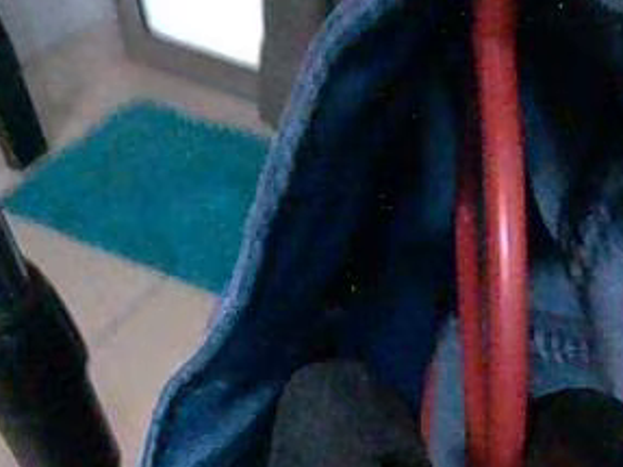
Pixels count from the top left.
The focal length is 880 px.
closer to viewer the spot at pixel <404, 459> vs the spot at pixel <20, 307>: the spot at pixel <404, 459>
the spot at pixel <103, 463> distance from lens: 27.1 cm
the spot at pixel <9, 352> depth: 23.2 cm
